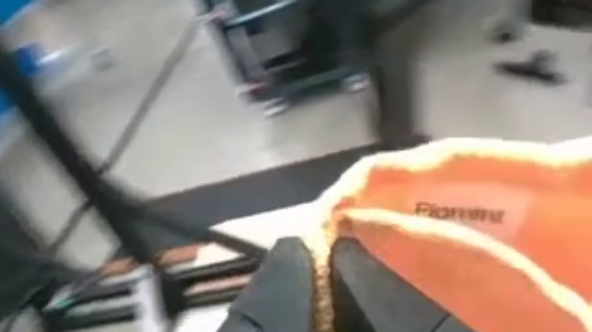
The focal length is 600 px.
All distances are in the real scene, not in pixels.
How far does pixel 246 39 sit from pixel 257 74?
216 millimetres

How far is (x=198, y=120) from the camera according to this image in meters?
3.533

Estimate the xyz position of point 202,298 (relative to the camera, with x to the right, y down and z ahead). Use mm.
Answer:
(-142, 199, 890)

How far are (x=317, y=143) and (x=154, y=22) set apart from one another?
2.963 meters

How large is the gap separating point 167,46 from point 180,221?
4172mm

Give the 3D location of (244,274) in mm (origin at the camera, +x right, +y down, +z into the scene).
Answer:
(-79, 163, 897)

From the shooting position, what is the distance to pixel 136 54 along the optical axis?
16.219 ft

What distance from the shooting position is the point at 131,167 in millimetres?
3411

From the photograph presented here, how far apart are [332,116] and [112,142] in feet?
5.195

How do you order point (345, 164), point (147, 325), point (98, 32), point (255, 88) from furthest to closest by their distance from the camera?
point (98, 32) → point (255, 88) → point (345, 164) → point (147, 325)

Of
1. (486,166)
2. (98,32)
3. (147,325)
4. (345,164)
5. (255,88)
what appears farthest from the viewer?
(98,32)

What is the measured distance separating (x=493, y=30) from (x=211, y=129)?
160.6 centimetres

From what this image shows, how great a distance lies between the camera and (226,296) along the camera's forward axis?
2.871 feet

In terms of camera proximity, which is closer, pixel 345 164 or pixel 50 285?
pixel 50 285

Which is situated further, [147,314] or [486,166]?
[147,314]

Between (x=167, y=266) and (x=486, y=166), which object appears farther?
(x=167, y=266)

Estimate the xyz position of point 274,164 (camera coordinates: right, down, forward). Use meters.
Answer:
(-0.108, -0.009, 2.847)

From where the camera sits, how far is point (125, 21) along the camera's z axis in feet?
17.572

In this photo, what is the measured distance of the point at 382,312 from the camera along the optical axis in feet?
0.251

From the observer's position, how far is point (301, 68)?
322.1 cm

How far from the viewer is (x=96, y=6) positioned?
5516 millimetres

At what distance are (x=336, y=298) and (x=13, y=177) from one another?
14.217 ft

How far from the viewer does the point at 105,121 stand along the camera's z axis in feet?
13.377
